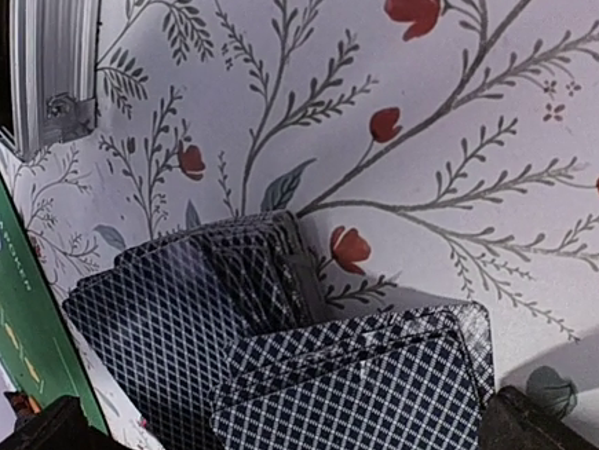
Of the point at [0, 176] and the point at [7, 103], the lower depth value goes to the point at [7, 103].
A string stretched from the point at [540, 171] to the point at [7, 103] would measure 168 mm.
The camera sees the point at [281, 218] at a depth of 115 mm.
